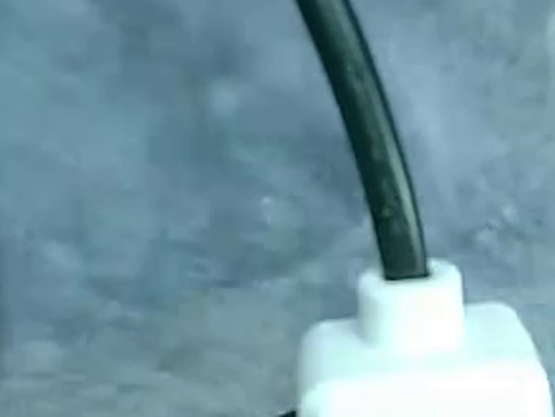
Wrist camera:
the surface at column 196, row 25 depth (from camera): 13 cm
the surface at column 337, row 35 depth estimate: 10 cm
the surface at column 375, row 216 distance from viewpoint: 10 cm
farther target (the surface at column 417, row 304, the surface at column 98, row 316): the surface at column 98, row 316
